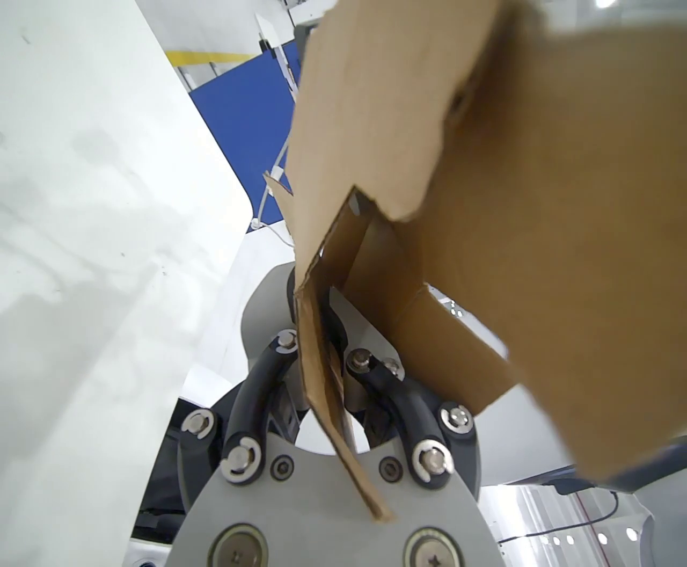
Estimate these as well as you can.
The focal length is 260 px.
Query: Please report the distance between the lens and pixel (533, 554). Give it in millimeters.
Result: 2447
Query: Who's closer to the camera, pixel (179, 271) or pixel (562, 539)?
Result: pixel (179, 271)
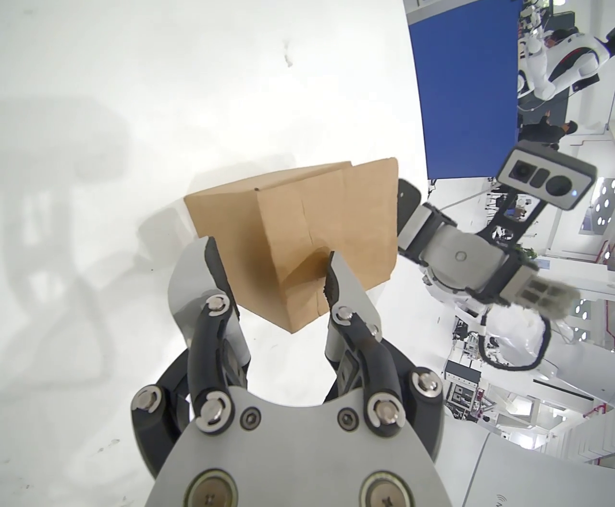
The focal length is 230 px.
Query: Please report the distance between the lens and pixel (298, 52). Give it in millimeters.
Result: 198
Query: Who's closer to the camera, pixel (307, 43) or pixel (111, 423)?
Result: pixel (111, 423)
